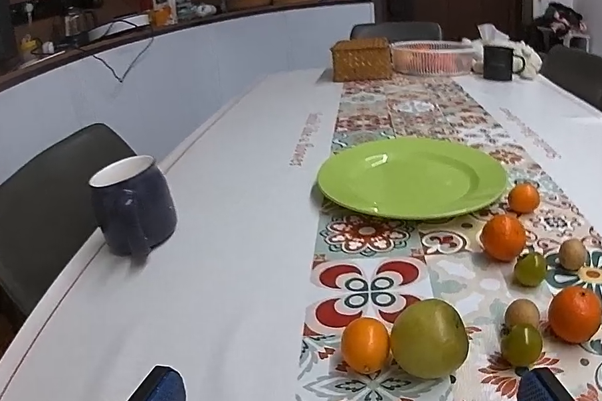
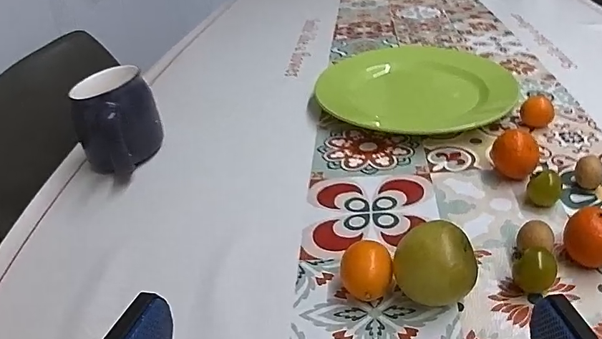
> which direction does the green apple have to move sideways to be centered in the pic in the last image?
left
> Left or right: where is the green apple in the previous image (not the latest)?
right
